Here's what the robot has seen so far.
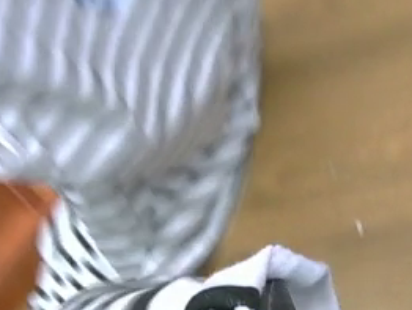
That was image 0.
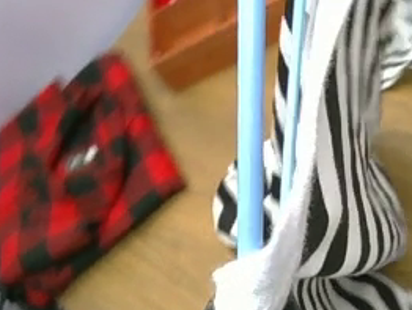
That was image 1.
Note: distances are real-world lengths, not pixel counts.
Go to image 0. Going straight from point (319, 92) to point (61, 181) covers 268 mm.
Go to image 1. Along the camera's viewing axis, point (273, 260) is 100 mm out.
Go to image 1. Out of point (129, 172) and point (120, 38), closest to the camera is point (129, 172).
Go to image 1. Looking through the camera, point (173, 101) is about 720 mm away.
